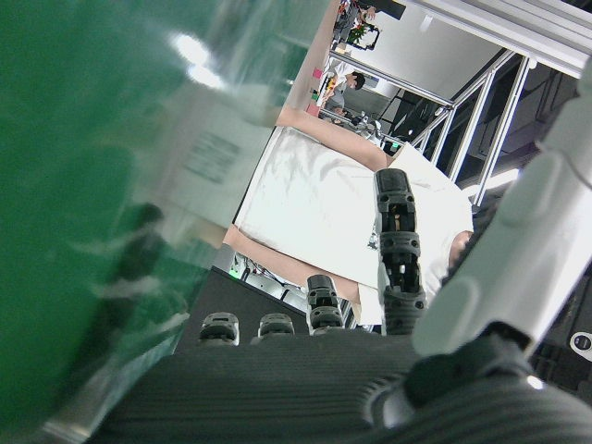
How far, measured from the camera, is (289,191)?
4.196 feet

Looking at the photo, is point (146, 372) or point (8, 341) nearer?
point (8, 341)

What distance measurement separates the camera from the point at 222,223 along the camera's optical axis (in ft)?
0.911

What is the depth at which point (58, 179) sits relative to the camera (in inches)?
2.56

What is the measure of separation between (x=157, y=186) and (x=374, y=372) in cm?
6.8

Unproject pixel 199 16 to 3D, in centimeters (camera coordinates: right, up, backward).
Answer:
(-2.0, 4.3, -8.7)

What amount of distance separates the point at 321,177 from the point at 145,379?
120.4cm

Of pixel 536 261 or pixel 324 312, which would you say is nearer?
pixel 536 261

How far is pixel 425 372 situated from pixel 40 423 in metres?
0.088

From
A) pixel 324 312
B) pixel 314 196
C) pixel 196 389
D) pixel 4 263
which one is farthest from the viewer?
pixel 314 196

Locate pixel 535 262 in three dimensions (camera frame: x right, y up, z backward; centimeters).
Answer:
(3.9, -0.6, -6.9)

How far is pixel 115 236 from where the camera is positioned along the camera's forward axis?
3.79 inches

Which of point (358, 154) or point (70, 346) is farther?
point (358, 154)

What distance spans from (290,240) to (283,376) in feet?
3.891

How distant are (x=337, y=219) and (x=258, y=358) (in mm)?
1168

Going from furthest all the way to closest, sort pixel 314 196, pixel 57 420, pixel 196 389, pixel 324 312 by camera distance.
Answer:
pixel 314 196 → pixel 324 312 → pixel 57 420 → pixel 196 389

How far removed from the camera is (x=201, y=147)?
13.1 cm

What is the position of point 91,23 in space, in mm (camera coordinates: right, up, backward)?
(-27, 26, -56)

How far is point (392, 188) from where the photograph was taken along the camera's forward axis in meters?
0.202

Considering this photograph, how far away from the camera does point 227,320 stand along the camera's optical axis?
207mm

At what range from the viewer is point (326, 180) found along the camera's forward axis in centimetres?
127.0

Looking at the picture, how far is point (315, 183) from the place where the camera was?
127.1 cm

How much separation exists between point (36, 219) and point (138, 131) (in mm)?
27
